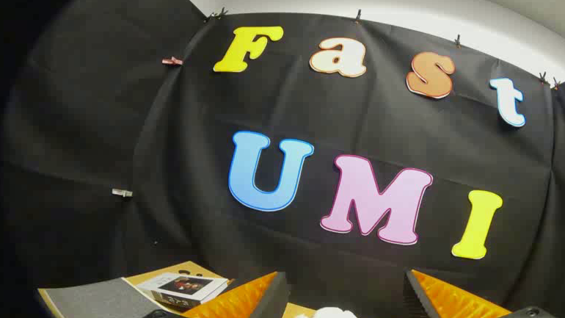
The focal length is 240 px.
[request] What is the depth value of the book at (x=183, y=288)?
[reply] about 544 mm
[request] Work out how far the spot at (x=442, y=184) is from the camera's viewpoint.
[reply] about 721 mm
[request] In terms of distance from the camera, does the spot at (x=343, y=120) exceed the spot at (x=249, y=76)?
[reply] nope
